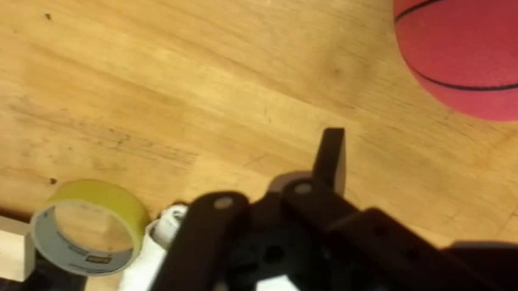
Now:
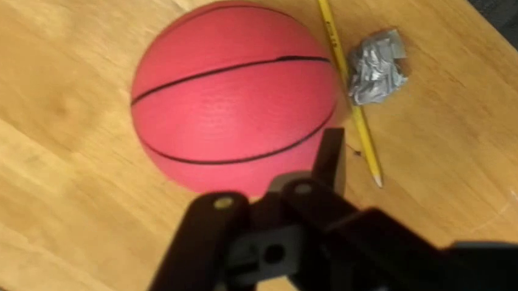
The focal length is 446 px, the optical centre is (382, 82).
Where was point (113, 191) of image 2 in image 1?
[398, 137]
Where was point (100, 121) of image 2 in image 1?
[374, 72]
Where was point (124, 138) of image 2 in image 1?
[399, 82]
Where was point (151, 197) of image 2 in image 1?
[435, 133]
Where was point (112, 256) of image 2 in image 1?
[409, 197]
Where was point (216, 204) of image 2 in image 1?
on the gripper
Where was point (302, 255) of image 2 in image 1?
on the gripper
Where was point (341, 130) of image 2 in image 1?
on the gripper
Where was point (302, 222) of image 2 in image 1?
on the gripper
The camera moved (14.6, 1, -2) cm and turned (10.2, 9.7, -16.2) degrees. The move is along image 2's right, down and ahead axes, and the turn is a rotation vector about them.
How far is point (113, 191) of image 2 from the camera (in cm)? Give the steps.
Same point in image 1: (398, 137)
Lens distortion: small
Without the rotation = (398, 137) rotated by (-10.2, -9.7, 16.2) degrees = (294, 212)
Shift in x = 294 - 113 = 181 px
Pixels from centre = 294 - 382 = -88 px
Depth = (focal length * move right - pixels from centre * move ahead) / shift = (446 * 14.6 - (-88) * (-2)) / 181 = (6511.6 - 176) / 181 = 6335.6 / 181 = 35.0 cm
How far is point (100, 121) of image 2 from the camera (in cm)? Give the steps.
Same point in image 1: (374, 72)
Lens distortion: small
Without the rotation = (374, 72) rotated by (-10.2, -9.7, 16.2) degrees = (290, 139)
Shift in x = 290 - 100 = 190 px
Pixels from centre = 290 - 382 = -92 px
Depth = (focal length * move right - pixels from centre * move ahead) / shift = (446 * 14.6 - (-92) * (-2)) / 190 = (6511.6 - 184) / 190 = 6327.6 / 190 = 33.3 cm
